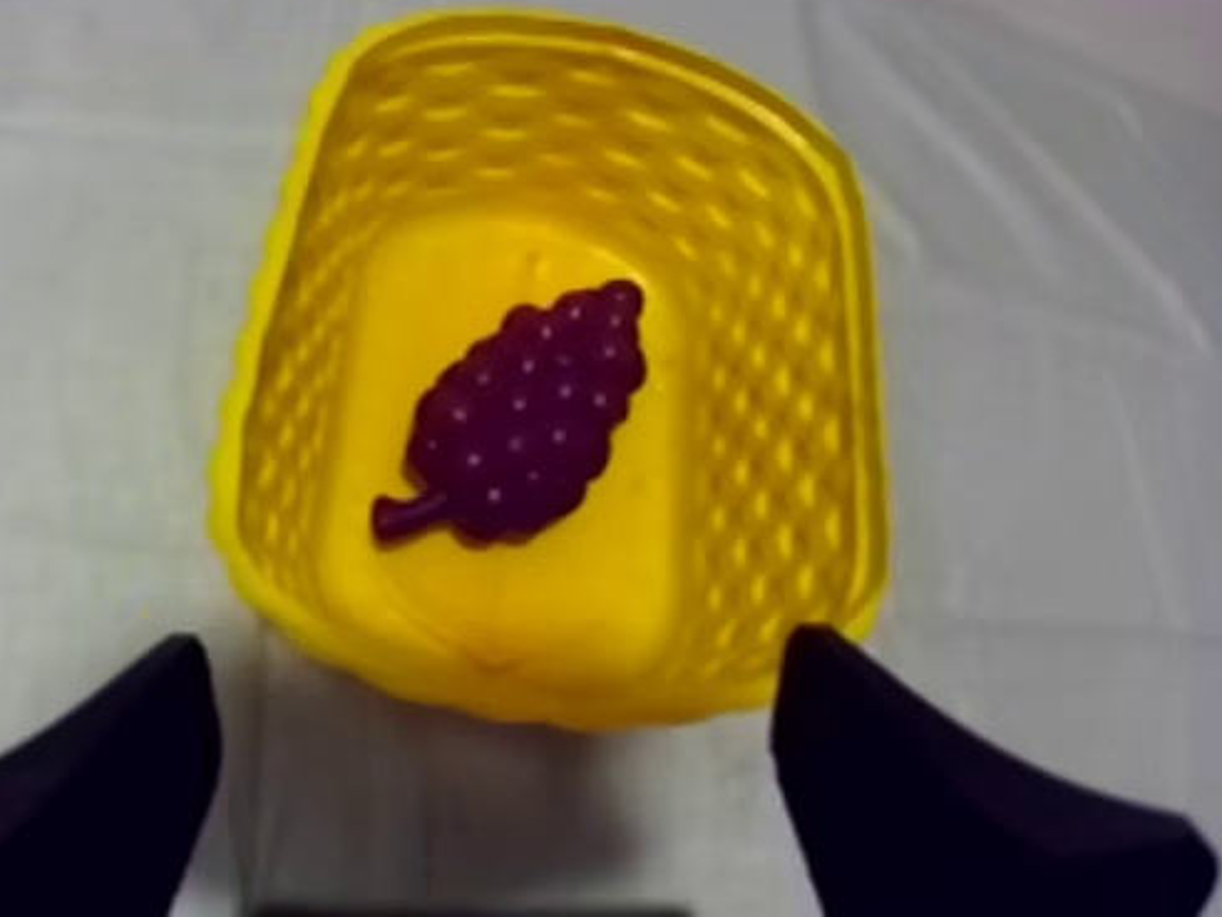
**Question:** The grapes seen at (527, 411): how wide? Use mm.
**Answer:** 63

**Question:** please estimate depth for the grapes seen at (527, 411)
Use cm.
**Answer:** 31.3

